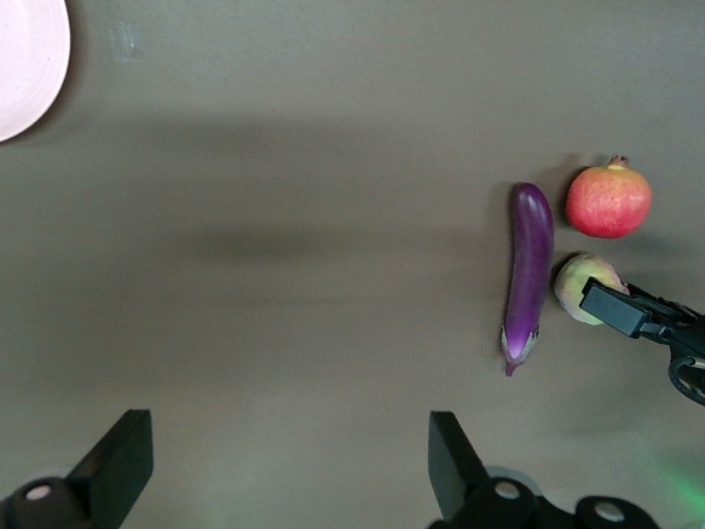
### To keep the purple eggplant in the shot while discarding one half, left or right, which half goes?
left

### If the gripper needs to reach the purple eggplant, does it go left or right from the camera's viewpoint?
right

